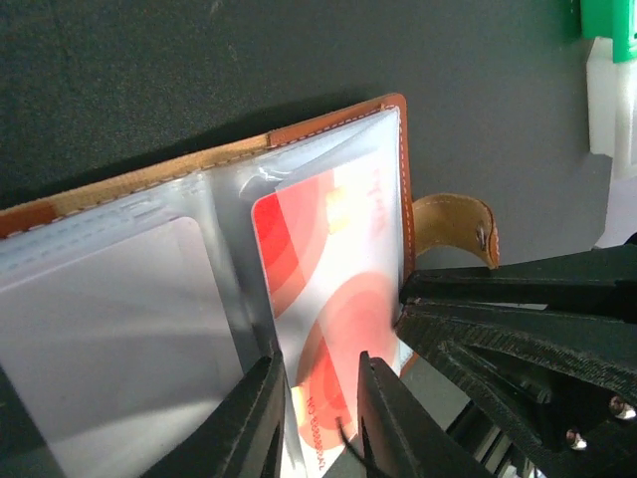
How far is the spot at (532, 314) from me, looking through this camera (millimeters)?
118mm
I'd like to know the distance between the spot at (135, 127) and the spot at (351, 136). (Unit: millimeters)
56mm
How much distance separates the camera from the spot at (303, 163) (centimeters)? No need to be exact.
10cm
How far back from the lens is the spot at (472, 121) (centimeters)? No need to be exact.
18cm
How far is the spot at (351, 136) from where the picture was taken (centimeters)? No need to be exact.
11cm
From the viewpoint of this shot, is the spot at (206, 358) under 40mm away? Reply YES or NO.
NO
